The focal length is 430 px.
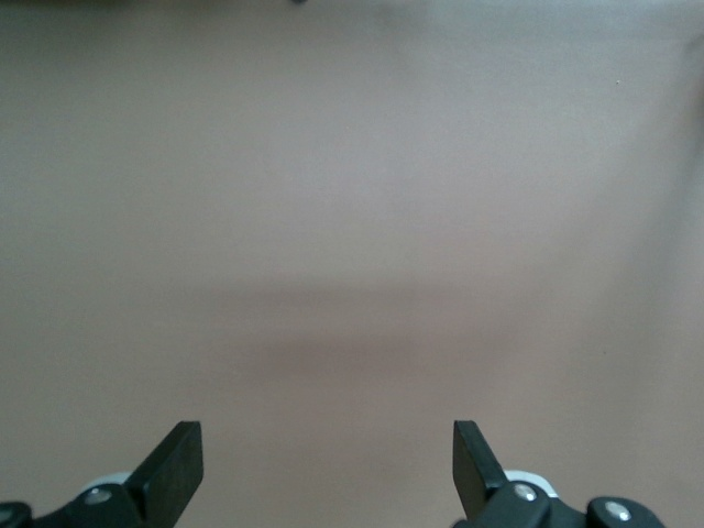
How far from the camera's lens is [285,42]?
51.5cm

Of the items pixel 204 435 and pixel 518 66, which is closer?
pixel 518 66

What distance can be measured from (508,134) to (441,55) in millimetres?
129

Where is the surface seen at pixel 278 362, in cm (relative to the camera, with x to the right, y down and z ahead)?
(-10.2, 12.4, 56.6)

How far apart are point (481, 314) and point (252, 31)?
1.500 ft

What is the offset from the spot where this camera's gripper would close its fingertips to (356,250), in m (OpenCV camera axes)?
(0.012, -0.086, 0.386)

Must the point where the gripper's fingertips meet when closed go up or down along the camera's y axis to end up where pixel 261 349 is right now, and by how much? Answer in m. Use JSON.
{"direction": "down", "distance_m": 0.044}

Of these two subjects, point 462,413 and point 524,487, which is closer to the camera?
point 524,487

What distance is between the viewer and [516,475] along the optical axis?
1.941ft

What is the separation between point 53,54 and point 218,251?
30.4cm

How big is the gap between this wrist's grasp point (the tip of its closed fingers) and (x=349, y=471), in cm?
47.6

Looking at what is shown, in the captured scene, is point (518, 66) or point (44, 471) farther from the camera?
point (44, 471)

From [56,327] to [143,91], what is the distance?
0.32 metres

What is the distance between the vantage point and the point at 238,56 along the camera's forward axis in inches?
20.31

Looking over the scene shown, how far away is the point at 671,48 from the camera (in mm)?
532

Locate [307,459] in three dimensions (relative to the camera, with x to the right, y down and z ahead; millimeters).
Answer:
(-66, 262, 583)

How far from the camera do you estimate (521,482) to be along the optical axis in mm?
107

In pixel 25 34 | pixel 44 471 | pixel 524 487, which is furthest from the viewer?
pixel 44 471

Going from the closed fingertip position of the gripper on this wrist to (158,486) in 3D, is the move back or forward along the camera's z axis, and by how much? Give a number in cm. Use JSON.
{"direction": "back", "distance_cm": 4.6}

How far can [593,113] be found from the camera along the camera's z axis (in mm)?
538

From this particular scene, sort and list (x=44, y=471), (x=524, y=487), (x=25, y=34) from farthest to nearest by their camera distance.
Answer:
(x=44, y=471), (x=25, y=34), (x=524, y=487)

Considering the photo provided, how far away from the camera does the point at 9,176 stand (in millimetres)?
526

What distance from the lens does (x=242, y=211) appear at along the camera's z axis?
539 mm

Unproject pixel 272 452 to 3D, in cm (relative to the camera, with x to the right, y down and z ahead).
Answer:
(-11.4, 25.1, 58.0)

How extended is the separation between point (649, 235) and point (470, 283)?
0.25m

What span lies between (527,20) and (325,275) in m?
0.41

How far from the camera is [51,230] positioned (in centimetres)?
53.5
